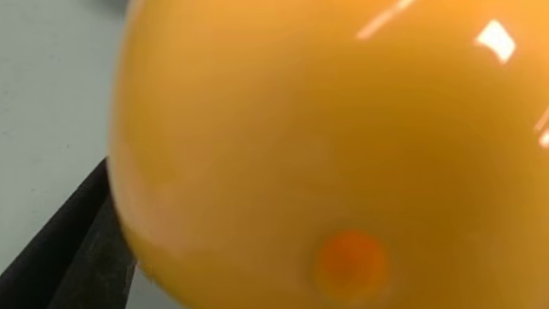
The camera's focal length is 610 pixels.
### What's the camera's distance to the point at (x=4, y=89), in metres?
0.174 metres

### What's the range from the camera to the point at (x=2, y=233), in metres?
0.157 metres

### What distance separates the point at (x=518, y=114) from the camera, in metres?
0.055 metres

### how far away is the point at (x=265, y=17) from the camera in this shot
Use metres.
0.057 metres

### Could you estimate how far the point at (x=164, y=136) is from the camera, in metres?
0.062 metres

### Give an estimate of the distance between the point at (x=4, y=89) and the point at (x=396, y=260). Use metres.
0.145 metres

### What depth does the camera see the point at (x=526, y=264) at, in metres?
0.059 metres

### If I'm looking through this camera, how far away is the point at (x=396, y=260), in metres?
0.059 metres

